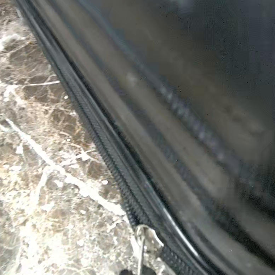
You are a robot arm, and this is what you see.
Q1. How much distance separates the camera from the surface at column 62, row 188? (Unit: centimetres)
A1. 22.5 cm

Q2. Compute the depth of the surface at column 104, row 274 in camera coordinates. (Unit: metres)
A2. 0.187 m

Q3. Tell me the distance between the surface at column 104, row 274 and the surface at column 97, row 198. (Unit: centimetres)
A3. 5.9 cm

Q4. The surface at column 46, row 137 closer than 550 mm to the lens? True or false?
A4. True

